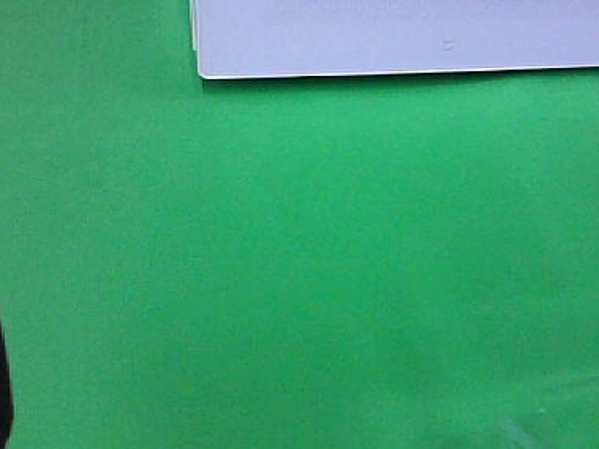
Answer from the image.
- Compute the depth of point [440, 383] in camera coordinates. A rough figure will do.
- 40 cm.
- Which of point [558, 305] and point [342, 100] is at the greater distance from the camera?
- Point [342, 100].
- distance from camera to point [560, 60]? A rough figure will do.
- 55 cm.
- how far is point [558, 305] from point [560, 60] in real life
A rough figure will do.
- 21 cm.
